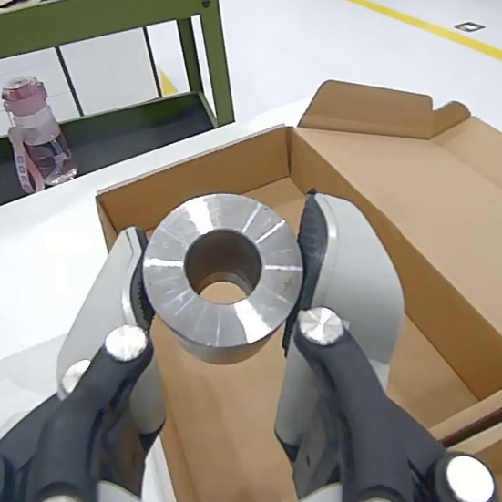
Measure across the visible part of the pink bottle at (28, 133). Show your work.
True size ≈ 9.2 cm
Opposite edges: (11, 140), (58, 123)
Apparent size = √((58 - 11)² + (140 - 123)²) = 50 px
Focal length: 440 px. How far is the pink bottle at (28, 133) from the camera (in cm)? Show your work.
Distance from the camera = focal length × true size / apparent size = 440 × 9.2 / 50 = 81.0 cm
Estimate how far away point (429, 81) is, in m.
1.810
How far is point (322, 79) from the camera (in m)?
1.954
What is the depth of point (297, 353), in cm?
8.8
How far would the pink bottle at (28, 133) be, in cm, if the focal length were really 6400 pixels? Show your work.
Distance from the camera = focal length × true size / apparent size = 6400 × 9.2 / 50 = 1177.6 cm
